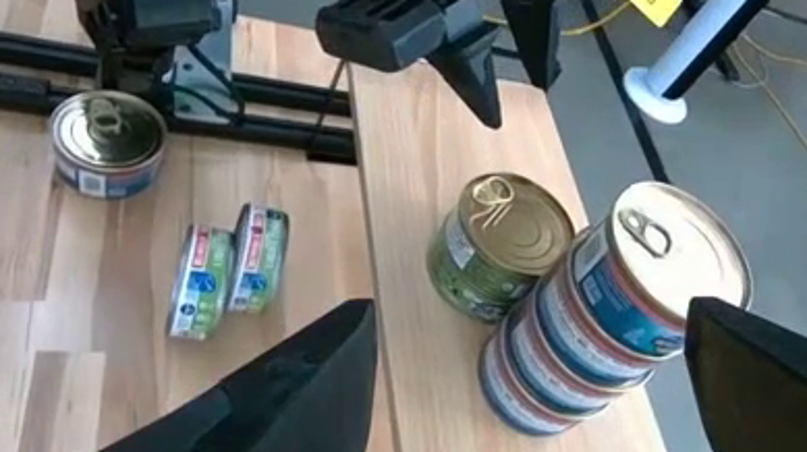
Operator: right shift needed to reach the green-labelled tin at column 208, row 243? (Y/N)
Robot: N.
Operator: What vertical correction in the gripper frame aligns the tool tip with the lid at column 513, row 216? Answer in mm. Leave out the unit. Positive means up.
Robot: -108
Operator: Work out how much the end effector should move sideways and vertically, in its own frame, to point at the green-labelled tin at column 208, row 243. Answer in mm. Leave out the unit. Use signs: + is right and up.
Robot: [-205, -137]
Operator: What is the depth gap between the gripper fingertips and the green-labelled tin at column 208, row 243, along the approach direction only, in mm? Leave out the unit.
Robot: 346
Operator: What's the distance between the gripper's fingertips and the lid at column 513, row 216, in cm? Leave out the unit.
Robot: 34.3
